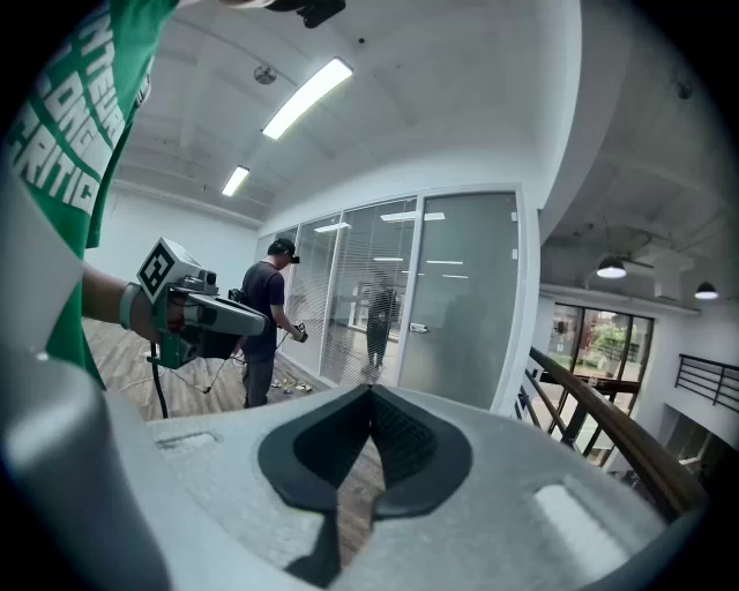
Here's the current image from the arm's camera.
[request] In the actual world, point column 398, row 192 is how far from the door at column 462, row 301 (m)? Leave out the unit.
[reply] 1.33
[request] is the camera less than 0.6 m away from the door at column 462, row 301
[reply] Nope.
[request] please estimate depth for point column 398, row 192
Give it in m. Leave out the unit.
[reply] 1.75
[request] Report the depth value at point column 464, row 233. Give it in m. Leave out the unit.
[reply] 1.39
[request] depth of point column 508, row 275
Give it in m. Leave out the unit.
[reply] 1.16
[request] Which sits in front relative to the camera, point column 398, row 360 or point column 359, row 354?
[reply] point column 398, row 360
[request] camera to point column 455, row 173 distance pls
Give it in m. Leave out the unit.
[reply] 1.41
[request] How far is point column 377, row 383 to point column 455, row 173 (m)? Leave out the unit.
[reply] 2.28
